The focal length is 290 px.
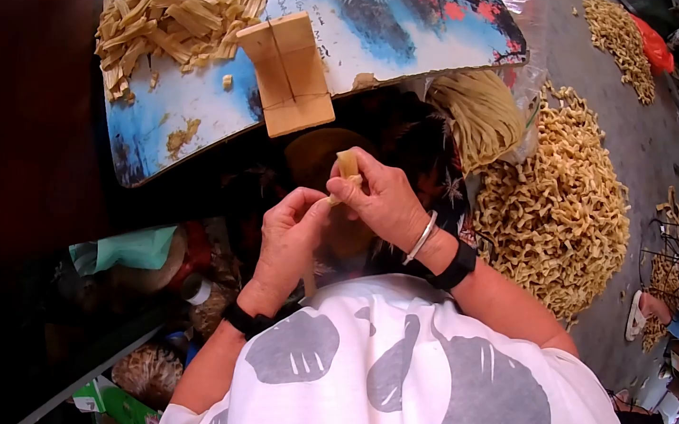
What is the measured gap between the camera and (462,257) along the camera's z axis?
278mm

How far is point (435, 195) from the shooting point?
16.64 inches

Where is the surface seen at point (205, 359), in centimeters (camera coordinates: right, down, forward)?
(-14.7, 15.7, 26.5)

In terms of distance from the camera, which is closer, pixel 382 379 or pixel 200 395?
pixel 382 379

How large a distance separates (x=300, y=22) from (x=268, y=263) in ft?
0.841

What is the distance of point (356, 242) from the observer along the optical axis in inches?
24.67

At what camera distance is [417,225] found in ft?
0.948

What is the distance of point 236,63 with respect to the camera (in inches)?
12.17

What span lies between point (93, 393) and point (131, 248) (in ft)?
1.565

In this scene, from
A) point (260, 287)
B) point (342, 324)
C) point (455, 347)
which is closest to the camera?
point (455, 347)

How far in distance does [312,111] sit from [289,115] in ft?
0.080

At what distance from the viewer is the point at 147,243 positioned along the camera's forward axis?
56.3 cm

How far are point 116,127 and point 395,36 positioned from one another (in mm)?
386

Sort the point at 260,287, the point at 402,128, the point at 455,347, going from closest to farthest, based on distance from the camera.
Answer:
1. the point at 455,347
2. the point at 260,287
3. the point at 402,128

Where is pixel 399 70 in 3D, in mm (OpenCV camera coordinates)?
(69, -168, 308)

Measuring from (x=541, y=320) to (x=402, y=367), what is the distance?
0.182 m

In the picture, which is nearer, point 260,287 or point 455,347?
point 455,347

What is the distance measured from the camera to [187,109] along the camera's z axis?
314 millimetres

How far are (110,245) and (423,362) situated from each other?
0.625 m

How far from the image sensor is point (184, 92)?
313 mm

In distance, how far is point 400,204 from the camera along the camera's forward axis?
0.966ft

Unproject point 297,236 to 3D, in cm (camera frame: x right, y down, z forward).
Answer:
(-4.4, 2.6, 30.7)
